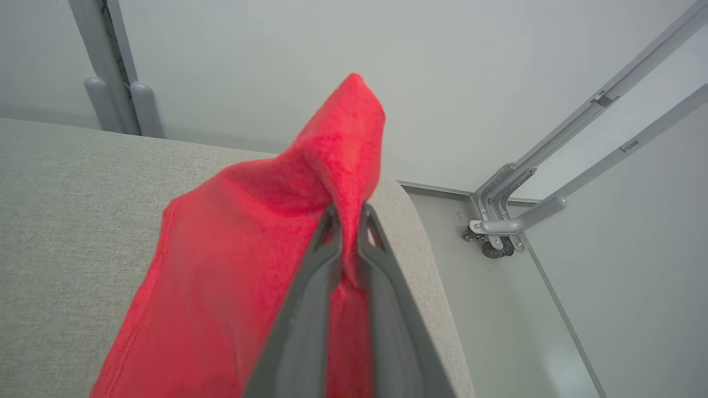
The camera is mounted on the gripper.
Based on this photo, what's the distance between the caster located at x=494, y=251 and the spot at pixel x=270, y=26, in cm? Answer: 74.9 cm
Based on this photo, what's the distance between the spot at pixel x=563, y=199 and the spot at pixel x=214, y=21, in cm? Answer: 93.0 cm
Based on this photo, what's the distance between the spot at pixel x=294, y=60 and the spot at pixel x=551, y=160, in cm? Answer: 79.3 cm
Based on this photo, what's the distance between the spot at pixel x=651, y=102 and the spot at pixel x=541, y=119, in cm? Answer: 22.4 cm
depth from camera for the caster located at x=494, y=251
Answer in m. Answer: 0.742 m
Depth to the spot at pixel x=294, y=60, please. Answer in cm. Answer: 52.2 cm
